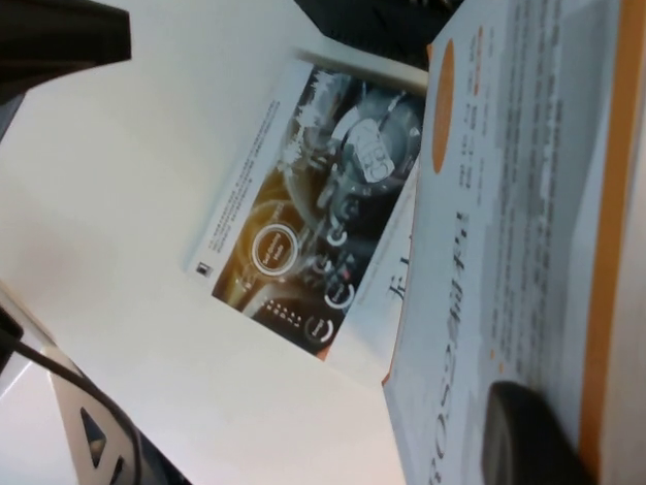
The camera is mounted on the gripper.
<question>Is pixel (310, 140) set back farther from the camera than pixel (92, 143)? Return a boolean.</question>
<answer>False</answer>
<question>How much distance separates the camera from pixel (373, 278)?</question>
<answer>Roughly 403 millimetres from the viewpoint.</answer>
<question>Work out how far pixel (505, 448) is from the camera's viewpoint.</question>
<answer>96 millimetres or so.</answer>
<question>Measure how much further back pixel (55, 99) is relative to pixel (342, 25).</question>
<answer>About 145 millimetres.</answer>
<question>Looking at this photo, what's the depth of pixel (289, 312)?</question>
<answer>Estimated at 422 millimetres.</answer>
